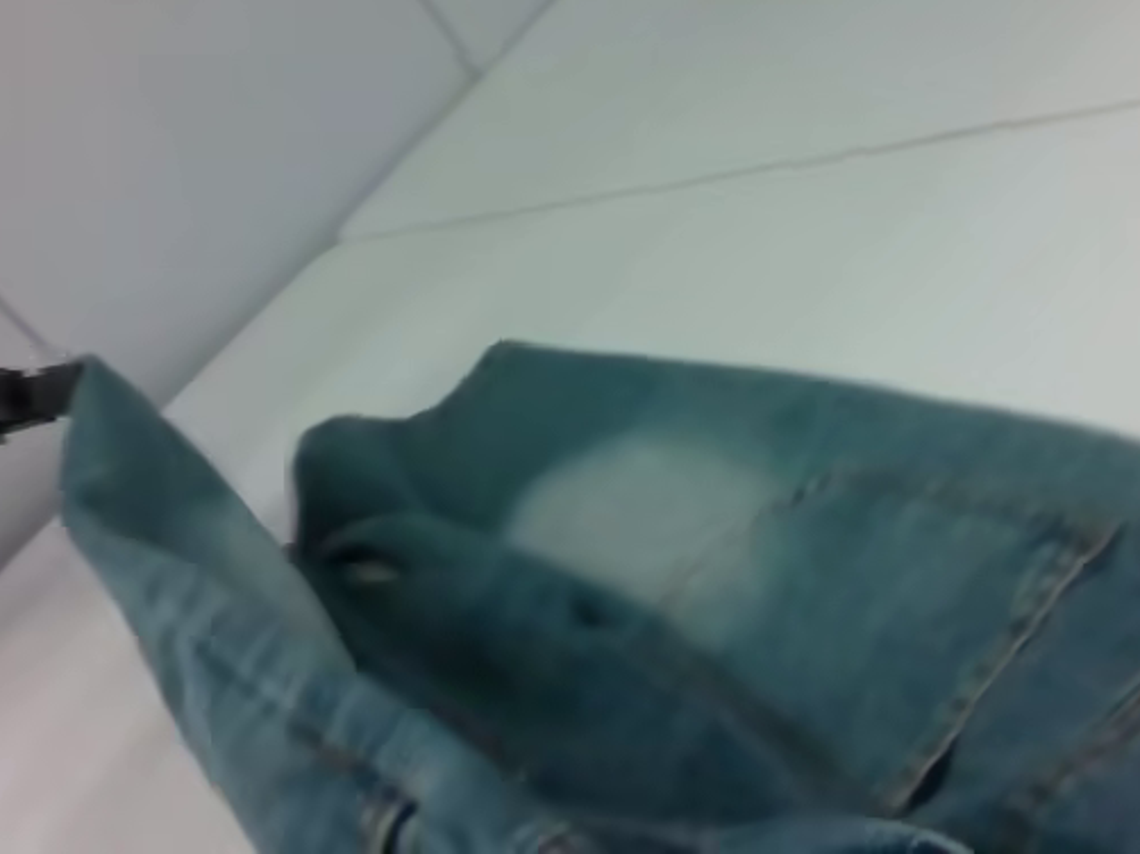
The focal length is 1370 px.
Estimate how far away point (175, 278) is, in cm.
98.8
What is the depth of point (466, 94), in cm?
112.4
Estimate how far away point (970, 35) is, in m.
0.647
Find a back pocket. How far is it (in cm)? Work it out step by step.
Position in the image: (879, 593)
Edges: (775, 710), (952, 485)
Apparent size = sqrt((952 - 775)^2 + (710 - 485)^2) = 286 px
Actual size: about 8.1 cm
Distance = focal length * actual size / apparent size = 1370 * 8.1 / 286 = 38.8 cm
